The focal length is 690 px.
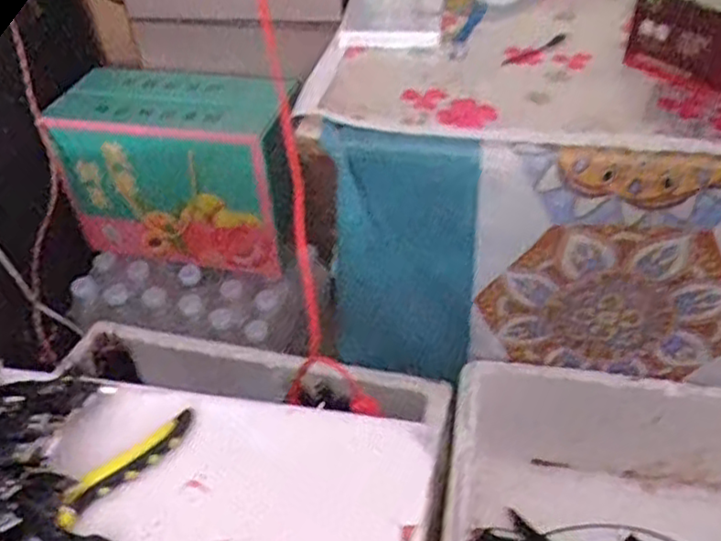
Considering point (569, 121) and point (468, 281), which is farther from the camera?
point (468, 281)

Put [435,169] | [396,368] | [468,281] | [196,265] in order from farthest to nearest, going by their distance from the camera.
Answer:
[196,265]
[396,368]
[468,281]
[435,169]

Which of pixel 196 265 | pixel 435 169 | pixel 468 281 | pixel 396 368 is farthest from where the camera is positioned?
pixel 196 265

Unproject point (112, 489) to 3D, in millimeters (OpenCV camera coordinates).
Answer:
(-160, 141, 447)

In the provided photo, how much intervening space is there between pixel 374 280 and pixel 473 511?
342 mm

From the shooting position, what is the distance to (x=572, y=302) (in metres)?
0.807

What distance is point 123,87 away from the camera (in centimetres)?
96.5

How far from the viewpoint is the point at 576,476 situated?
0.971 m

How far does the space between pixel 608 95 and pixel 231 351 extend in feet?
1.799

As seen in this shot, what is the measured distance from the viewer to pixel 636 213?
2.336ft

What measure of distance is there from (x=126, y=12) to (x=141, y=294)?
394 mm

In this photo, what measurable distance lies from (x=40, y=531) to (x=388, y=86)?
0.600 m

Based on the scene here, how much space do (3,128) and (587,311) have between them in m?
0.757

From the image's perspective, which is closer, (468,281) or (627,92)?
(627,92)

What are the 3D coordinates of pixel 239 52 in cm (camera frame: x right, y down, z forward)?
(-16.0, -28.8, 91.2)

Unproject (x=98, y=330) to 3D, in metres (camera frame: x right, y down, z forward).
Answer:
(-0.356, 0.081, 0.941)

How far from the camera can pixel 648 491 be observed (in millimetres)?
963

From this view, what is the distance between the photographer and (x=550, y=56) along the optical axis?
2.583ft

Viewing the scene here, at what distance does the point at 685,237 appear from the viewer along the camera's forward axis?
731 millimetres

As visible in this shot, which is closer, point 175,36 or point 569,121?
point 569,121

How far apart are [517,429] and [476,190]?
39.0cm

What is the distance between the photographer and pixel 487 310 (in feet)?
2.761

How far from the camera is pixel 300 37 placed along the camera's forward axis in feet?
2.880
